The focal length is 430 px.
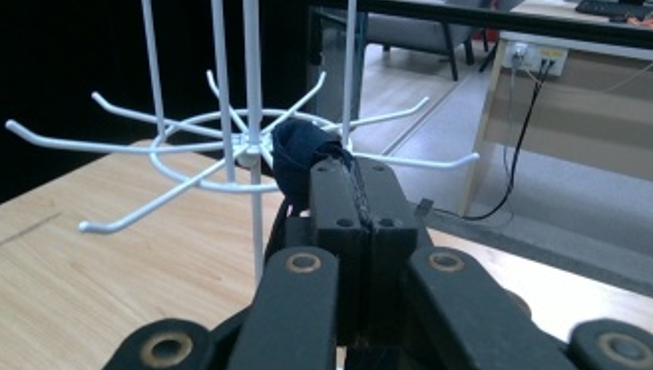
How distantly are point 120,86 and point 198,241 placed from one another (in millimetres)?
980

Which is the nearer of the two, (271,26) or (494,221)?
(271,26)

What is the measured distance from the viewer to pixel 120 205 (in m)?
0.51

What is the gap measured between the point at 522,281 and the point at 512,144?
1.11 meters

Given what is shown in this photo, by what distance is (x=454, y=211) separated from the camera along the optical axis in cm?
166.9

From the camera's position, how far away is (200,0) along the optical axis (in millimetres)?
1312

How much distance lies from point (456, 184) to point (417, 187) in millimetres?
182

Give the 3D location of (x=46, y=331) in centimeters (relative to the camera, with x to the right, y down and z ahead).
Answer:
(-23.2, 12.2, 35.3)

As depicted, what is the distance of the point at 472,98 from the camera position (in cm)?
274.3

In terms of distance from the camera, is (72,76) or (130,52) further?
(130,52)

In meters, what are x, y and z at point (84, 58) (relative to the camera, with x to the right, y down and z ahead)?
(-0.645, -0.337, 1.119)

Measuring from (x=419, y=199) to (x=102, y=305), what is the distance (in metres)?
1.47

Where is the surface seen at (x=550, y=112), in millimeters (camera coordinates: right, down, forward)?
(686, -223, 1336)

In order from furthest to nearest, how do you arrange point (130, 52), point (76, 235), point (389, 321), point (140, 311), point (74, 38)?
point (130, 52), point (74, 38), point (76, 235), point (140, 311), point (389, 321)

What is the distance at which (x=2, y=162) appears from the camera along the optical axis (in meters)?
1.00

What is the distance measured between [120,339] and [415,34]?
2863 millimetres

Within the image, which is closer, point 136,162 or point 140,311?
point 140,311

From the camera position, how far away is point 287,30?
4.519ft

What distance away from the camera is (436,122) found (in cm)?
241.6

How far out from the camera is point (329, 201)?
0.09 m

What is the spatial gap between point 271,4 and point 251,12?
1.20 m

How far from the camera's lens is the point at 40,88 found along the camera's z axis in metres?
1.03

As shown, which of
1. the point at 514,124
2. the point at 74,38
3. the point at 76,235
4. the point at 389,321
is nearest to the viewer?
the point at 389,321
